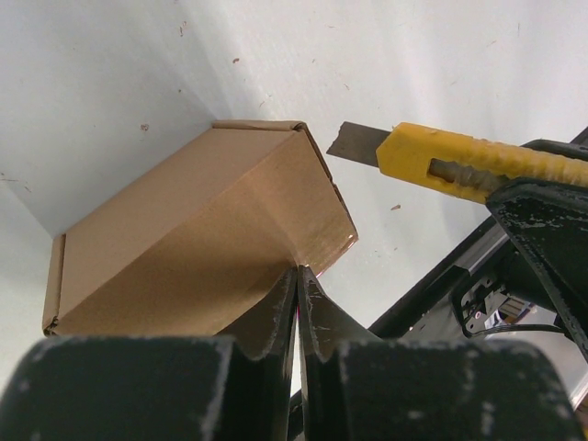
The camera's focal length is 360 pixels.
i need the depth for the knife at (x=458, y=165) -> 11.0 cm
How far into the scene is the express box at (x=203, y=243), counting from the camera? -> 12.8 cm
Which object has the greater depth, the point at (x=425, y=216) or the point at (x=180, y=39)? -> the point at (x=425, y=216)
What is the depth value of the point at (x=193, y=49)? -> 20.3 cm
